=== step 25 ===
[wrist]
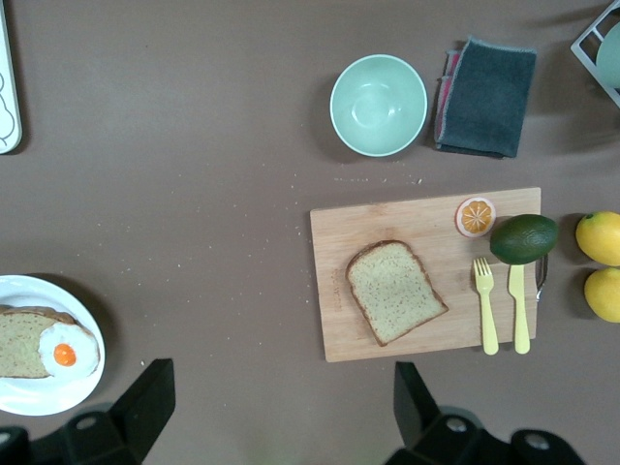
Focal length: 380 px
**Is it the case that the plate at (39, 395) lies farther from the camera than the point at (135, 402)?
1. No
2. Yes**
2

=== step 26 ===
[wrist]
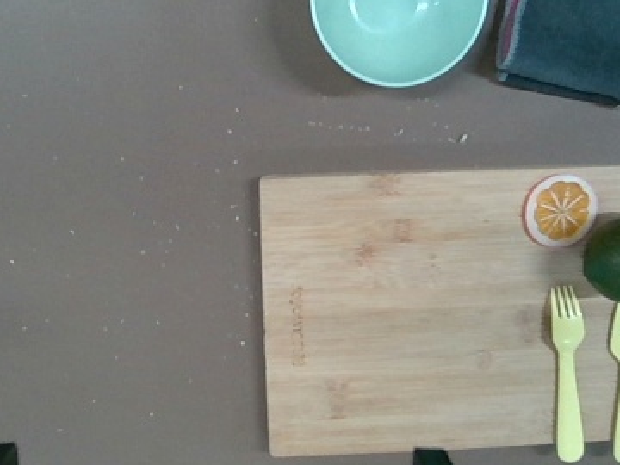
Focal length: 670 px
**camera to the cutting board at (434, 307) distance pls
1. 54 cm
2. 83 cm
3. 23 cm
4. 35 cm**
1

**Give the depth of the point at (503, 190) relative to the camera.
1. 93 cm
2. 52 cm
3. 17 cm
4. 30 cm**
2

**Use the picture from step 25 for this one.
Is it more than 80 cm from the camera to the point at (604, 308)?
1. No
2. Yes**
1

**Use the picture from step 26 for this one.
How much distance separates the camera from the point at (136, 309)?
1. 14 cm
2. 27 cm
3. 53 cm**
3

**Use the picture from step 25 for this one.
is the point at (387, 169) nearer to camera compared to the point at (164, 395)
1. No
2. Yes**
1

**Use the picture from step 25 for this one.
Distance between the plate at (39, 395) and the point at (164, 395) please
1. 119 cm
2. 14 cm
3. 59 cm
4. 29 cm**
3

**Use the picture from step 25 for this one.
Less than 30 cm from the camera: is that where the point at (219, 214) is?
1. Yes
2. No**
2

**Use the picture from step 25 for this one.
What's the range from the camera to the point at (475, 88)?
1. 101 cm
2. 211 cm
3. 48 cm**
3

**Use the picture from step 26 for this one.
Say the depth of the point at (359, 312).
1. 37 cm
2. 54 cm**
2

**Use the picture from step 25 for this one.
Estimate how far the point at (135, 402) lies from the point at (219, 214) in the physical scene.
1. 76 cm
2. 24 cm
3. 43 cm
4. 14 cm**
3

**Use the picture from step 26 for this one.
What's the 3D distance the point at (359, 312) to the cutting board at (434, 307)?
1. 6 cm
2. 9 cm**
1

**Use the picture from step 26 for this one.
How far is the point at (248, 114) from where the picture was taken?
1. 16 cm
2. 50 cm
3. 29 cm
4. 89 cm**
2

